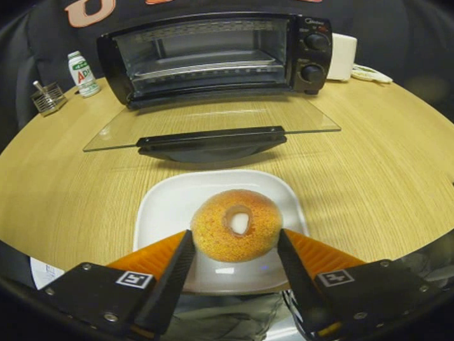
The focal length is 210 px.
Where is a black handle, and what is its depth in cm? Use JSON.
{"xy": [212, 142], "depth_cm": 19.1}
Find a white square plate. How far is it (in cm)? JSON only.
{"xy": [167, 206], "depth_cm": 18.7}
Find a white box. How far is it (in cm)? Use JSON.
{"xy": [342, 56], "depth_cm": 36.4}
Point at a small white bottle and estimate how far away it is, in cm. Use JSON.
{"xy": [83, 74], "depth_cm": 42.1}
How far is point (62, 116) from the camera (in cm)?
39.5
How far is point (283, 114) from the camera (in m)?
0.30
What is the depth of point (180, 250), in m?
0.12
